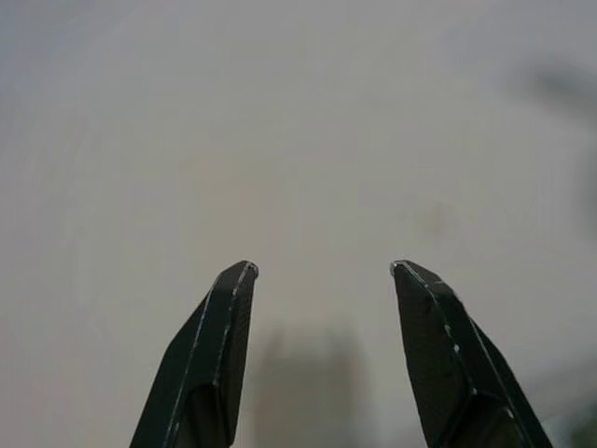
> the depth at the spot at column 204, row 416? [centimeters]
Roughly 6.7 cm.
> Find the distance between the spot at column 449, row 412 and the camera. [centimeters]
Roughly 7.1 cm.
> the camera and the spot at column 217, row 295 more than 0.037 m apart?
Yes.
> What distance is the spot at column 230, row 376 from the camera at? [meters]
Roughly 0.074 m.
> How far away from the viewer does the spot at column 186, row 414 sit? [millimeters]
Roughly 62 mm.
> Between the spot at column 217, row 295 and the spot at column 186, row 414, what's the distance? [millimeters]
Roughly 26 mm.
